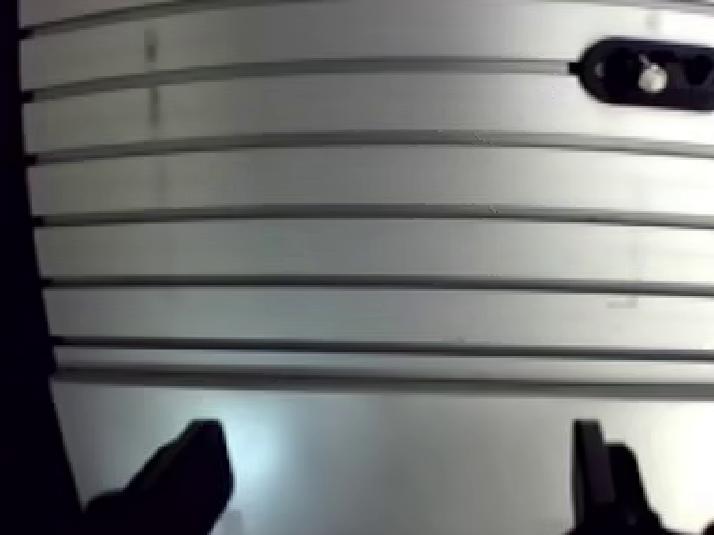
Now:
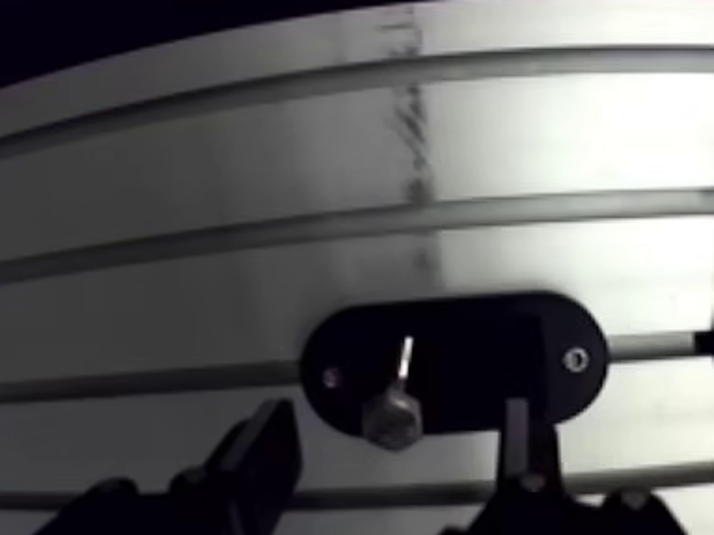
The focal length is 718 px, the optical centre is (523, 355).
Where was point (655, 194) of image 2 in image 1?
out of view
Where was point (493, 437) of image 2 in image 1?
[672, 117]
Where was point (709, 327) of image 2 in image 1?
out of view
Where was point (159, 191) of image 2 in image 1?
out of view
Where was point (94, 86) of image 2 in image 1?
out of view
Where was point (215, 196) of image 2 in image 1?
out of view
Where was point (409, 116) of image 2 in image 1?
out of view
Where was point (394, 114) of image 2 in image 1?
out of view
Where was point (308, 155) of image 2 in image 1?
out of view
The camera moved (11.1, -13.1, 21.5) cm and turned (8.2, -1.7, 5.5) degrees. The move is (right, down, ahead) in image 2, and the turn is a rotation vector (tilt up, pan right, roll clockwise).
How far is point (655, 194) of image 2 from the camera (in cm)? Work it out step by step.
In image 1: out of view, so can't triangulate
Depth ≈ 24.1 cm
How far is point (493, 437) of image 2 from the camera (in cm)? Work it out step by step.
In image 1: (672, 117)
Lens distortion: too large to triangulate
Depth ≈ 25.4 cm
